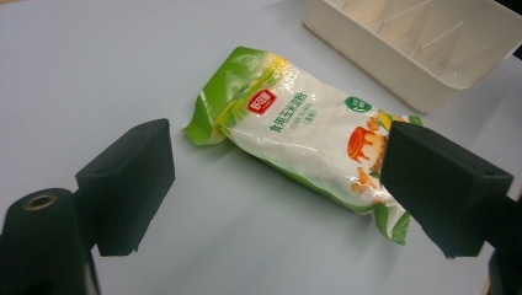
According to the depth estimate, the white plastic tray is 34.0 cm from the camera.
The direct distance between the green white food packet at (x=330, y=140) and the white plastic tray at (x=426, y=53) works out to 23.0 cm.
